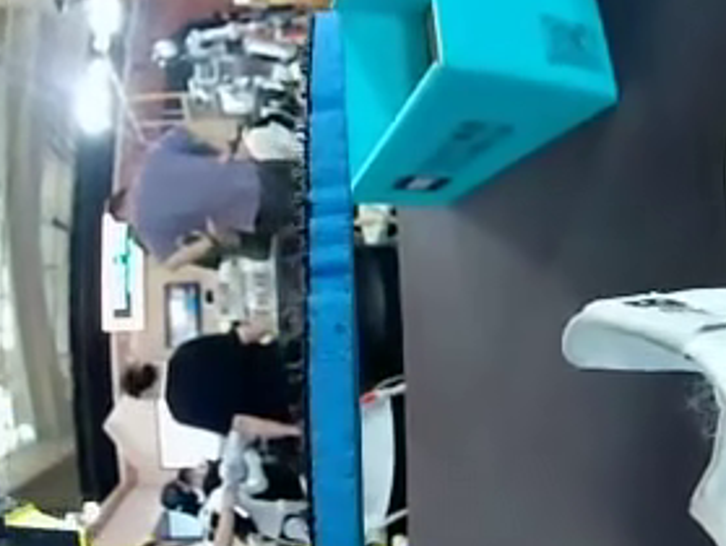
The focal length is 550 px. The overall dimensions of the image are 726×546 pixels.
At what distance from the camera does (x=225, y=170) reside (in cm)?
269.7

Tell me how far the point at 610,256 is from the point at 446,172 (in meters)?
0.216

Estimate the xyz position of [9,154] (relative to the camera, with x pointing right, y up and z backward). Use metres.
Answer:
(-4.047, 1.508, -5.304)

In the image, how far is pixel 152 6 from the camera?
5.336 metres

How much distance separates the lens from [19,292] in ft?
18.496

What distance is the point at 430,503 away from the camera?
2.517ft

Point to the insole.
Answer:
(334, 227)

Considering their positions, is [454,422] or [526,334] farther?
[454,422]

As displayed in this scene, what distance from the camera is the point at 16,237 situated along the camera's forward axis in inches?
216.58

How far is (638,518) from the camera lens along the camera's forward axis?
0.328m

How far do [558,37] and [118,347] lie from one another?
6865 millimetres

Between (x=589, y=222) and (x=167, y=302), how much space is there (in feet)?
21.601

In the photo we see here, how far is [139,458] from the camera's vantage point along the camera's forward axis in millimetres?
5878

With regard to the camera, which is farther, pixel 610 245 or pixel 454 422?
pixel 454 422

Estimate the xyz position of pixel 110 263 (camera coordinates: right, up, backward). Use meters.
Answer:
(-3.097, 0.179, -6.262)

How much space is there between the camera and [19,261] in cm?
559.7

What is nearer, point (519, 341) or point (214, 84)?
point (519, 341)

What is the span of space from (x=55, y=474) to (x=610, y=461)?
734.7 cm
